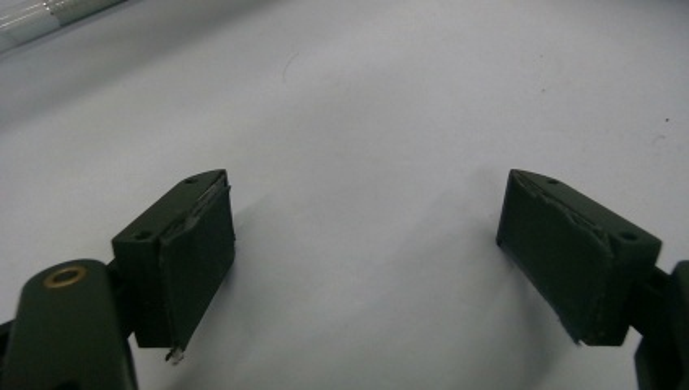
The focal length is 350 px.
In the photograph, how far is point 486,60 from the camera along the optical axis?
136 mm

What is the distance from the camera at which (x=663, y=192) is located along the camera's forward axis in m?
0.11

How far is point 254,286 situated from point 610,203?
0.11 meters

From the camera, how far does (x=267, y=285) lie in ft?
0.32

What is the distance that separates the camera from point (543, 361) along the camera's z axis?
9.0 cm

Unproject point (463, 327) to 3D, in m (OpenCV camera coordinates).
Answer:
(0.032, 0.035, 0.094)

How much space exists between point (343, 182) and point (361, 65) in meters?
0.05

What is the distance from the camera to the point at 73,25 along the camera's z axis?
14.2 centimetres

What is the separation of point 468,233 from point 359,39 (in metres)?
0.09

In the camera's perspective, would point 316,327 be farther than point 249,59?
No

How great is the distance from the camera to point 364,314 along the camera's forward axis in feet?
0.31

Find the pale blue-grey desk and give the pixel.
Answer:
(366,104)

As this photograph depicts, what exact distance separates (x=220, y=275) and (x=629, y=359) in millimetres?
100

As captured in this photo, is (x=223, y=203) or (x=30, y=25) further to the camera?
(x=30, y=25)

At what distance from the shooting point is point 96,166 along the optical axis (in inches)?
4.50

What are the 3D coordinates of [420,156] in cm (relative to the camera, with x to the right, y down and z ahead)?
(2.5, -1.3, 11.7)

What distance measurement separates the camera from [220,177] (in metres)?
0.09
